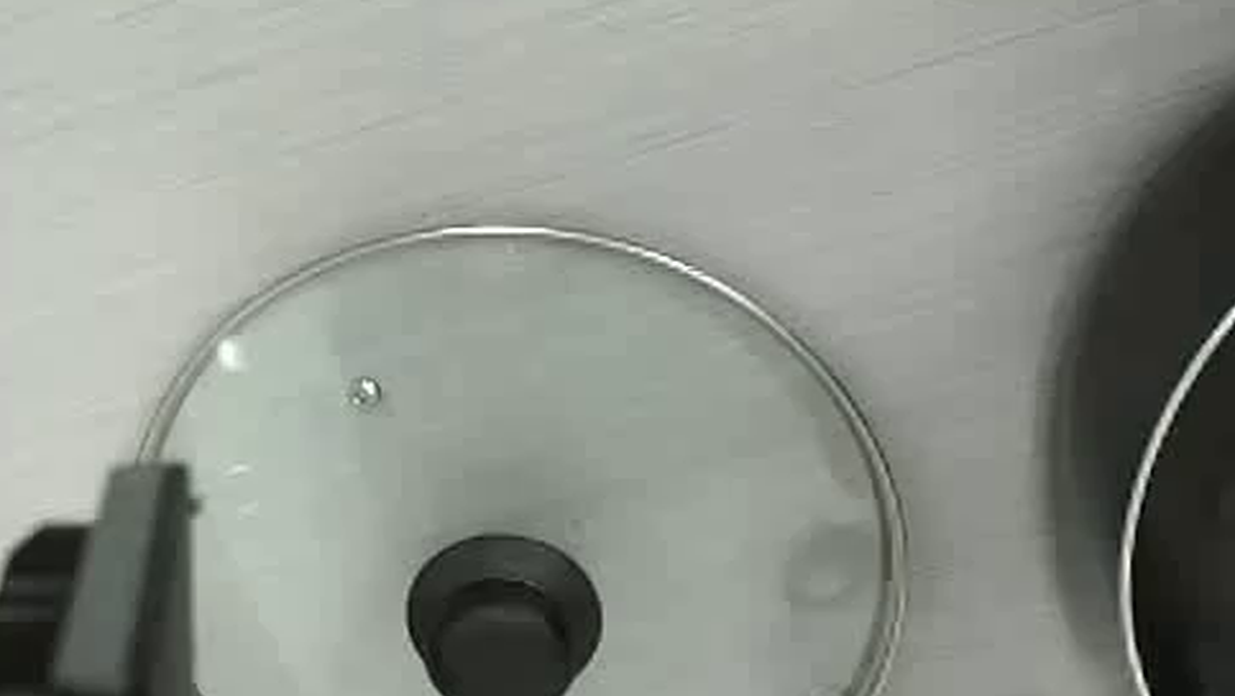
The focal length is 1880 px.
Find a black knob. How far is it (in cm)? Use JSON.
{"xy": [504, 605], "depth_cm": 55.2}
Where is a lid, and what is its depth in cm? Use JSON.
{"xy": [538, 472], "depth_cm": 60.1}
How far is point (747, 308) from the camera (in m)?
0.563
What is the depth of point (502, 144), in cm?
55.7
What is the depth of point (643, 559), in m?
0.609
